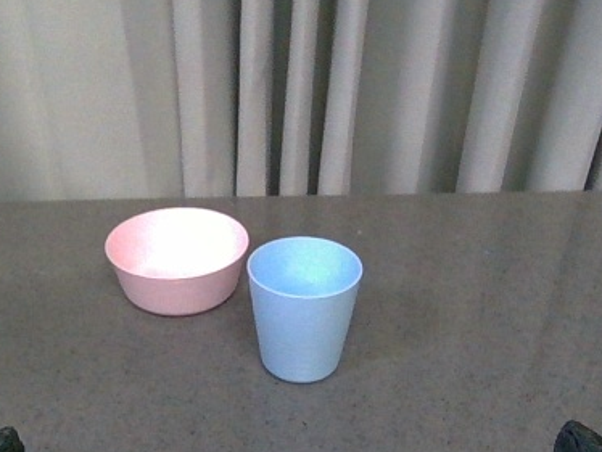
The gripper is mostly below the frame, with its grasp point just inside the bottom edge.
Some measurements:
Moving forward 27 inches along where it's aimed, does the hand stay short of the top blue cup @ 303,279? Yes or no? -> no
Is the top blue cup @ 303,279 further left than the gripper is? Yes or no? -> no
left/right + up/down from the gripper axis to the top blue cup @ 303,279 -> right: 1.6 inches, down: 6.0 inches
